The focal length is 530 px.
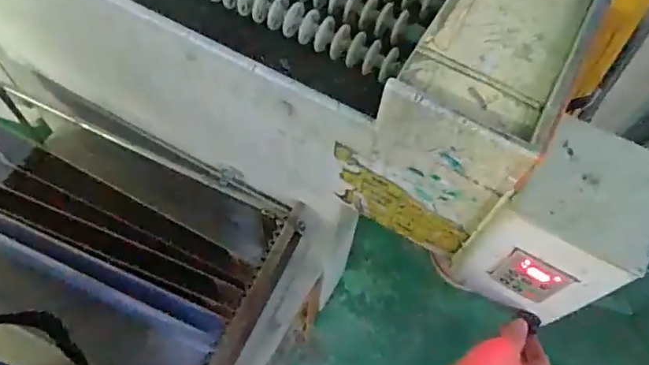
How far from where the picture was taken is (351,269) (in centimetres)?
150.3

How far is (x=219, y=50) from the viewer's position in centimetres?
54.7

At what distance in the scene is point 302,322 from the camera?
1269 millimetres

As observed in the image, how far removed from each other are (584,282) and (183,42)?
0.473 meters

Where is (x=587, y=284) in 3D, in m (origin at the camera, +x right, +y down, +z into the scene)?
(0.250, 0.097, 0.497)

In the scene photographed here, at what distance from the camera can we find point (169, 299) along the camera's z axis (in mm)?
705

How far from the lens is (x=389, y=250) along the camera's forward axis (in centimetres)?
151.1

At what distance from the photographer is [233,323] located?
0.686 metres

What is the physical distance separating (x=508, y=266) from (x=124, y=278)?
0.497 metres

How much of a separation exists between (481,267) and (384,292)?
2.914 feet

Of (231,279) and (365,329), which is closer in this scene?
(231,279)

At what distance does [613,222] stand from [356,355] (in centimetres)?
98.2

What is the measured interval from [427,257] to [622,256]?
103.7 centimetres

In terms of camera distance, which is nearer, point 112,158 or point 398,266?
point 112,158

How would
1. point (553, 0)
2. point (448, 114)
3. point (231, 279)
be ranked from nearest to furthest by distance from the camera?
point (448, 114) < point (553, 0) < point (231, 279)

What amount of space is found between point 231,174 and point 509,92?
46.9cm

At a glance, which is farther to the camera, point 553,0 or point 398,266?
point 398,266

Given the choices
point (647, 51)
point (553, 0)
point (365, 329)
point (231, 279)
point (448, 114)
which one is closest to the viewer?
point (448, 114)

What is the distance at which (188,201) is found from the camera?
3.243 feet

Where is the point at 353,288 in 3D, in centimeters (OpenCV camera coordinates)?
(8.0, 29.4, 146.2)

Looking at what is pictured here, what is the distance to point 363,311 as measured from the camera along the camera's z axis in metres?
1.417

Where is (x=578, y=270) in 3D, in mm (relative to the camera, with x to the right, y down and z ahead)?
(234, 81, 483)

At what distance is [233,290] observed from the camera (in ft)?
2.322
